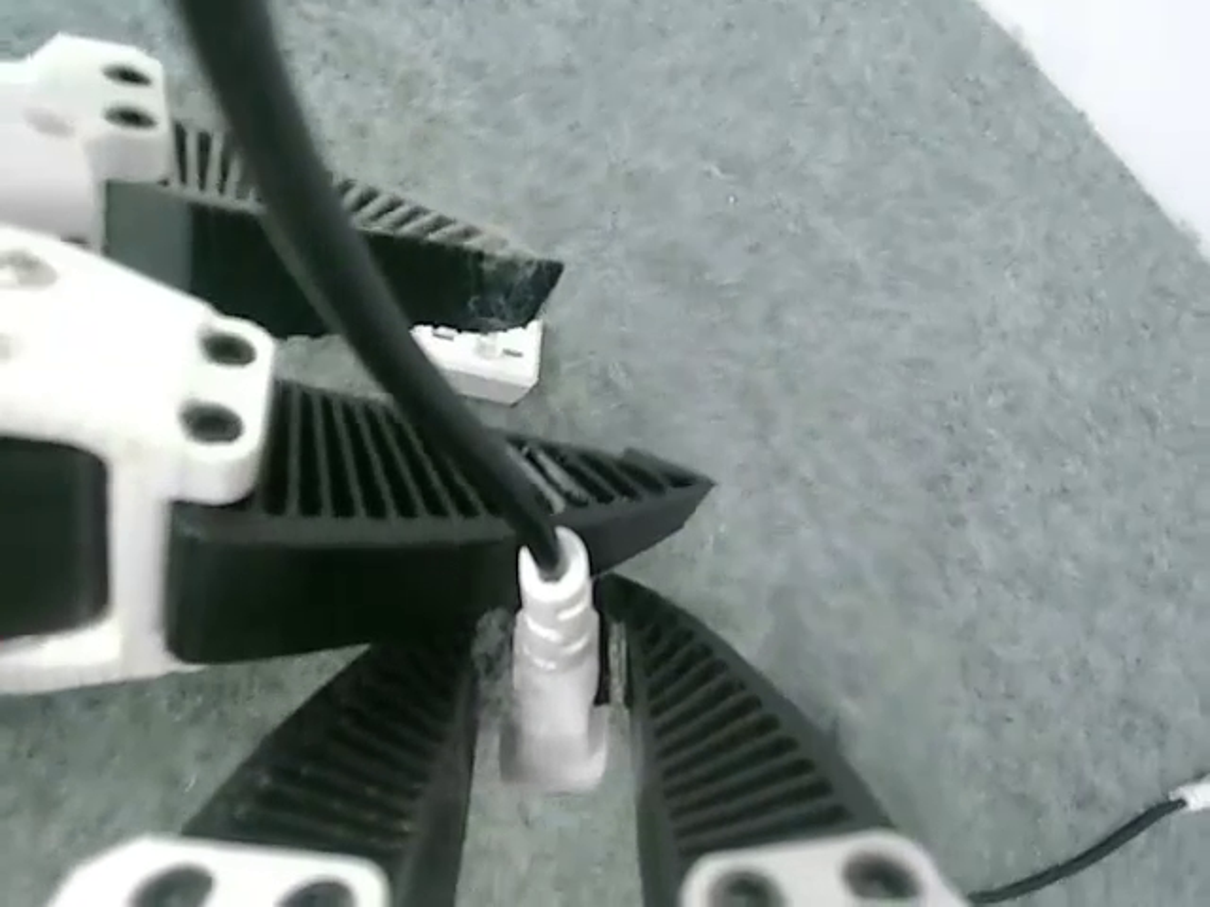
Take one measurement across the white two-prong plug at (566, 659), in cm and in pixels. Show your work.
Actual span ≈ 1.2 cm
Edges: (513, 659), (600, 659)
Apparent span = 600 - 513 = 87 px
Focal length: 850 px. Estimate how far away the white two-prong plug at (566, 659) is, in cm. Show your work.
Distance from the camera = focal length × actual span / apparent span = 850 × 1.2 / 87 = 11.7 cm
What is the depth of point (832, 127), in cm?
34.4
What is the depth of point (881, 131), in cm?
35.1
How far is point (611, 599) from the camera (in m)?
0.128
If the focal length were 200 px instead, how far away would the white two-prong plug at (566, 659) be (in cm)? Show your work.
Distance from the camera = focal length × actual span / apparent span = 200 × 1.2 / 87 = 2.8 cm
